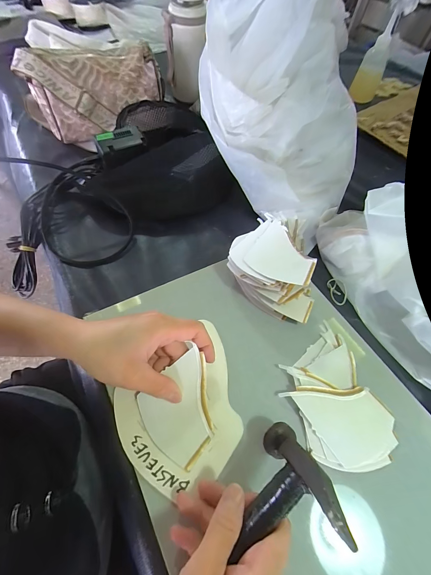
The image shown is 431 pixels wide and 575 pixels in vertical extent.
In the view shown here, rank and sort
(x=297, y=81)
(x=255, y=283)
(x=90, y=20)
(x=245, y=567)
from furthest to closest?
1. (x=90, y=20)
2. (x=297, y=81)
3. (x=255, y=283)
4. (x=245, y=567)

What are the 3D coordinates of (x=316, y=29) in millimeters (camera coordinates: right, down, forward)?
(161, -414, 402)

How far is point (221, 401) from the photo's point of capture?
0.860ft

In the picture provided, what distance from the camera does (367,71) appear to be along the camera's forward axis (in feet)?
2.061

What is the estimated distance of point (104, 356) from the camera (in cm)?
21.2

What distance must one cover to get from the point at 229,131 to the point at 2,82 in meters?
0.674

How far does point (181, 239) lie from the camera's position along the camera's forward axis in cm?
40.2

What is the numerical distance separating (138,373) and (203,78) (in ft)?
1.319

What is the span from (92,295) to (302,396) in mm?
286

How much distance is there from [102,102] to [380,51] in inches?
25.97

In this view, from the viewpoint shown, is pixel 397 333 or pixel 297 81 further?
pixel 297 81

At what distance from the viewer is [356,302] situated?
0.357 metres

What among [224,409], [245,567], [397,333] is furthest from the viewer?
[397,333]

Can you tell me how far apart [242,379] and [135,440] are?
0.120 meters

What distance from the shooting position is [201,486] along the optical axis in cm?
21.8

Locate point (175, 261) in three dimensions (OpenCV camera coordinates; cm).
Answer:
(-6.2, -3.9, 38.4)

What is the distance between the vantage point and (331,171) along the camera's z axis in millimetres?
400

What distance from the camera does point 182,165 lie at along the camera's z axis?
0.416 metres

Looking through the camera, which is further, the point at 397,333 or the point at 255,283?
the point at 397,333

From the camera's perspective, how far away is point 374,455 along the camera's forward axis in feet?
0.791

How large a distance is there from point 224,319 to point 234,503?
174 mm

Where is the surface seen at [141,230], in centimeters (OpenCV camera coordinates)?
(-11.8, -9.1, 40.0)

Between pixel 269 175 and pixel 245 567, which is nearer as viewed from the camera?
pixel 245 567
